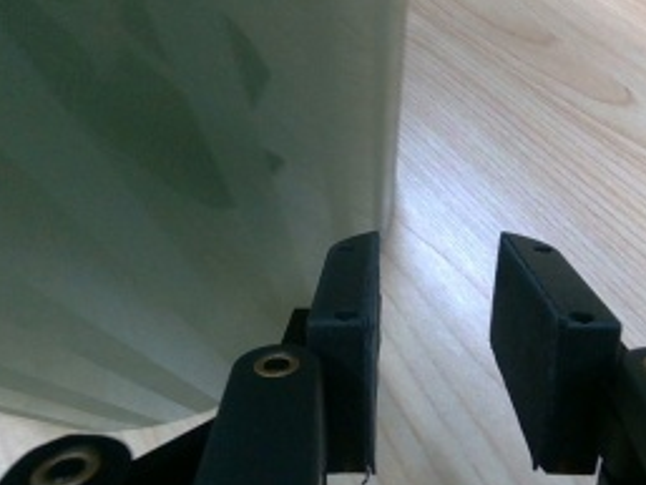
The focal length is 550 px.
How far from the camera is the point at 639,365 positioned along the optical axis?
0.220 ft

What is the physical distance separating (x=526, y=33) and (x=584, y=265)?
110 mm

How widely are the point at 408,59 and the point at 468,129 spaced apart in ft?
0.14

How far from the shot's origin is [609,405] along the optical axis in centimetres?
7.1

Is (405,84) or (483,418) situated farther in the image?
(405,84)

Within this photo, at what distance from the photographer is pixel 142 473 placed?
6.4 cm

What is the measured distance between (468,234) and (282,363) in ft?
0.38

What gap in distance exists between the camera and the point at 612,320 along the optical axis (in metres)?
0.07

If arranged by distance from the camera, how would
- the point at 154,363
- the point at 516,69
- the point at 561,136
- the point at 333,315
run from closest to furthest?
the point at 333,315 → the point at 154,363 → the point at 561,136 → the point at 516,69

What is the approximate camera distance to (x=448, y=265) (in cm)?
16.9

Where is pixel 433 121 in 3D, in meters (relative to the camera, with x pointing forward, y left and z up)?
(0.201, -0.041, 0.045)

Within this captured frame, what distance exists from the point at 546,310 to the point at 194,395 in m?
0.10

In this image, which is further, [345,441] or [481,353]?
[481,353]

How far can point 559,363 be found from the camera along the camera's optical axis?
7.3 centimetres

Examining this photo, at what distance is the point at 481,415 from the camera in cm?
14.3

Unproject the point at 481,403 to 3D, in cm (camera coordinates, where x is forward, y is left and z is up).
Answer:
(14.5, -4.3, -4.4)

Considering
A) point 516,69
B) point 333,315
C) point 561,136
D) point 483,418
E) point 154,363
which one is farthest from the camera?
point 516,69

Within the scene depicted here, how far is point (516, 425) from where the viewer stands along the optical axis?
0.14 meters

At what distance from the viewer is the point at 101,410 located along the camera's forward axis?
0.13 metres

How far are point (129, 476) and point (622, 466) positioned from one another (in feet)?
0.20

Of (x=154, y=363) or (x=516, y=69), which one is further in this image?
(x=516, y=69)

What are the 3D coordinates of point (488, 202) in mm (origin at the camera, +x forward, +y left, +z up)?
(179, -56, 14)

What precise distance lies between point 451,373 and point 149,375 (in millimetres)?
79
